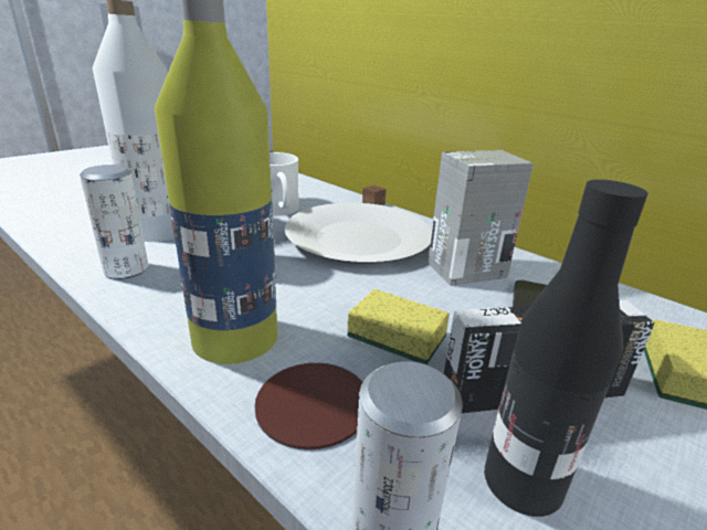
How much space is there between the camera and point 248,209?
38.5cm

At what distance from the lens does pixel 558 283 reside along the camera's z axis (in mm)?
258

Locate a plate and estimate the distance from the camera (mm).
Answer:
(358, 232), 737 mm

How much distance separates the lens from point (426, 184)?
45.86 inches

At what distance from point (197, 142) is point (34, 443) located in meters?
1.30

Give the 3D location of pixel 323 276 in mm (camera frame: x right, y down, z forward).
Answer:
(-40, 16, 609)

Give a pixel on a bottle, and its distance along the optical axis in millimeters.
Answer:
(133, 114), 600 millimeters

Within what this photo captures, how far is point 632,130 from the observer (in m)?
0.81

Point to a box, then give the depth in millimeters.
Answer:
[477, 214], 560 millimeters

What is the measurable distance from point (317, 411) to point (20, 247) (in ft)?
1.76

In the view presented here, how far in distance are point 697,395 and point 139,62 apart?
72.3 cm

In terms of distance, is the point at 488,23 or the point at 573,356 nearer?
the point at 573,356

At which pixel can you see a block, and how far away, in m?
[373,195], 0.842 m

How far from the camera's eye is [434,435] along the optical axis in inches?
8.32

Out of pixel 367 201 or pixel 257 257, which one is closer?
pixel 257 257

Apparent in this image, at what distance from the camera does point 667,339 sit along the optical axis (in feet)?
1.46

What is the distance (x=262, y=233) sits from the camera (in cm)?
40.7

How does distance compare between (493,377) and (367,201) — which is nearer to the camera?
(493,377)

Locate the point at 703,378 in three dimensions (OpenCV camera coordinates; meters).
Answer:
(0.319, 0.103, 0.397)

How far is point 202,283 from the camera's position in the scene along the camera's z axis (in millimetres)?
406

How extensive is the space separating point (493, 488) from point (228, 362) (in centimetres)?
26.3
